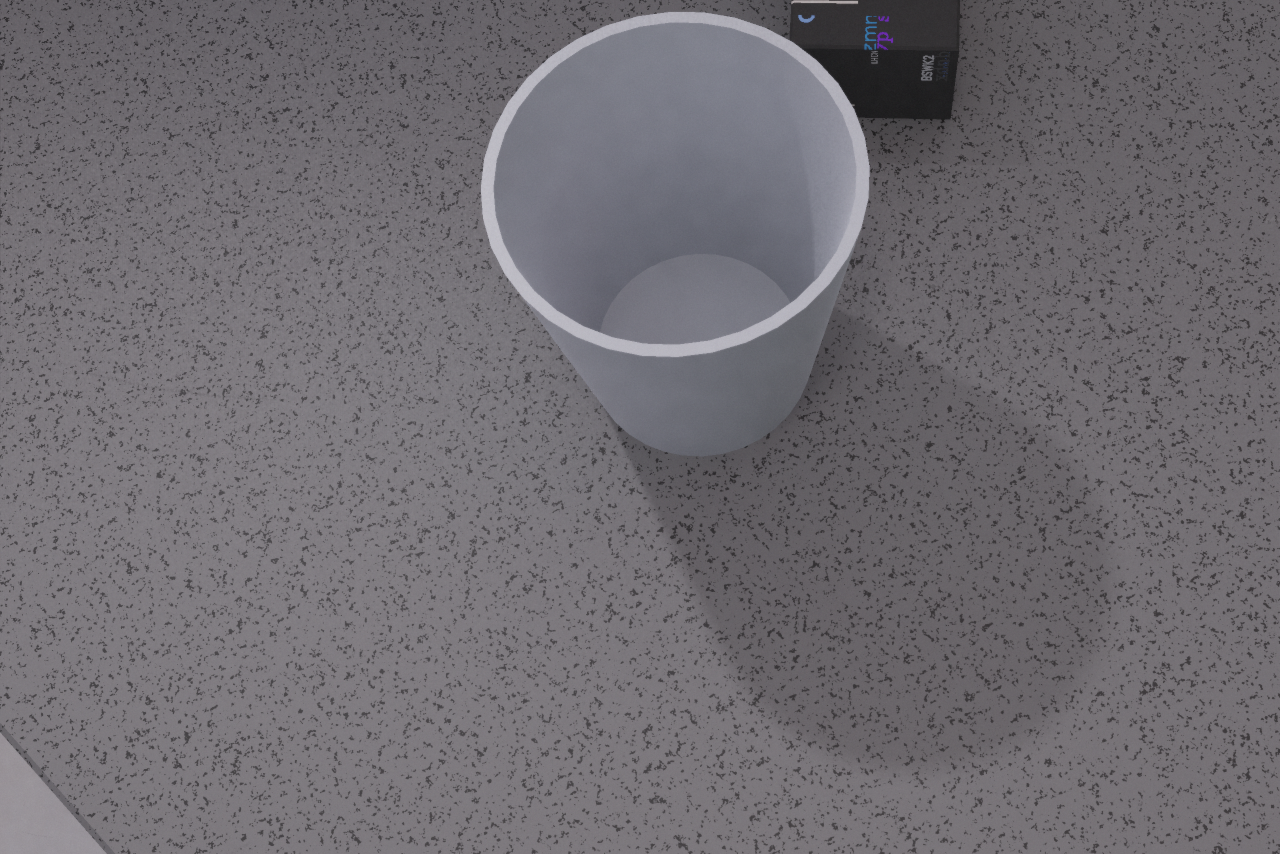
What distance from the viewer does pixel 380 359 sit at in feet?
1.76

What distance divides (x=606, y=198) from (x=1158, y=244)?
15.9cm

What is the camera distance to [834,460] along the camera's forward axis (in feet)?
1.68

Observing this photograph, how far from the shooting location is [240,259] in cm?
55.2

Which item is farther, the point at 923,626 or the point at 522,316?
the point at 522,316

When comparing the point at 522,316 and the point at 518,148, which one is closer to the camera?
the point at 518,148

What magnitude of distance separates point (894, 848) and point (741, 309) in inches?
6.10

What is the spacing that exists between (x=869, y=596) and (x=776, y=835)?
6.8 cm

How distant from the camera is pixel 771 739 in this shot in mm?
486

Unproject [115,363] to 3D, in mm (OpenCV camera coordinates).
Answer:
(-154, -19, 543)

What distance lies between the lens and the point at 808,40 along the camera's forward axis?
0.52 meters

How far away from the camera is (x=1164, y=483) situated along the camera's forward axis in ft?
1.65

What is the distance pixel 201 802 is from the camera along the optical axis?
0.49 metres

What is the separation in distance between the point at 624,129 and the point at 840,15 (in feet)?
0.27

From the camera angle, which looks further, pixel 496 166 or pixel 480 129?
pixel 480 129

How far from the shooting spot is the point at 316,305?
54.4cm

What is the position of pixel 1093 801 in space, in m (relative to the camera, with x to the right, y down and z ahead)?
(0.116, 0.095, 0.473)
